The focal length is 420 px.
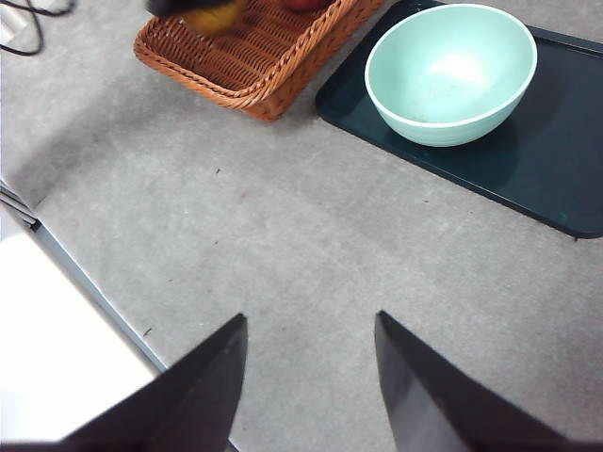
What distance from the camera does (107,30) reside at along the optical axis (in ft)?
1.886

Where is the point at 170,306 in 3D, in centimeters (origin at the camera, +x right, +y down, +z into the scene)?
(-11.5, 6.8, 35.4)

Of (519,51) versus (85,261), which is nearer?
(519,51)

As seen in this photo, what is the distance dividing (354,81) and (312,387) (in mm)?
277

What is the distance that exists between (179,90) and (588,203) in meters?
0.406

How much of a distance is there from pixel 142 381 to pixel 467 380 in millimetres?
306

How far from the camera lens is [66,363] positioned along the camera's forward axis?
35.5 cm

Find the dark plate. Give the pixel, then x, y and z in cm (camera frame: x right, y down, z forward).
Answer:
[556, 141], at (18.6, -6.3, 32.1)

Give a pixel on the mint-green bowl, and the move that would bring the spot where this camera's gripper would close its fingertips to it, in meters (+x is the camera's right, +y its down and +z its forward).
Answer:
(451,71), offset (0.121, -0.161, 0.242)

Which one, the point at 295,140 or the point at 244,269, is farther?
the point at 295,140

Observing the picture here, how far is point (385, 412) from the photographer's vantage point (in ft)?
0.899

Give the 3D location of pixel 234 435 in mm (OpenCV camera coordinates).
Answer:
(-52, 145, 294)

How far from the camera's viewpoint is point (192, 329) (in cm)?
33.9

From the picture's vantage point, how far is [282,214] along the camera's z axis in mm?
363

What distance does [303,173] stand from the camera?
377 millimetres

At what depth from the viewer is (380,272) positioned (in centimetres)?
31.6

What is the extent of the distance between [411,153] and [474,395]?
0.293 m

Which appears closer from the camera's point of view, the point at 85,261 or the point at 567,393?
the point at 567,393

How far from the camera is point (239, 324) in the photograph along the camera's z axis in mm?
114
